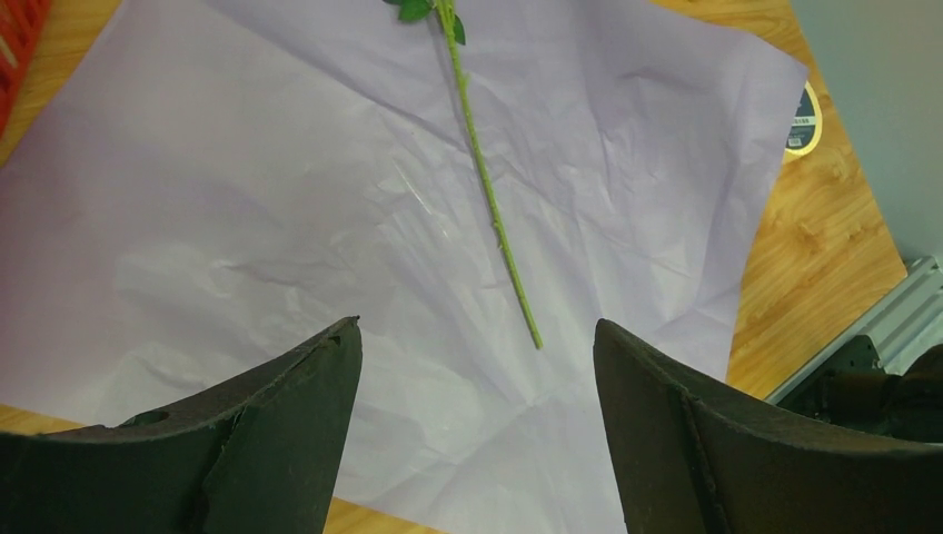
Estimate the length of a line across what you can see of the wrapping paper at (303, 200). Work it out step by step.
Physical size: about 56.0 cm
Edges: (33, 127), (734, 317)
Size in the image = sqrt((734 - 33)^2 + (317 - 127)^2) = 726 px
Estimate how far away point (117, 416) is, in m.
0.249
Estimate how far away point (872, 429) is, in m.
0.450
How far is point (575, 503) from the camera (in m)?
0.375
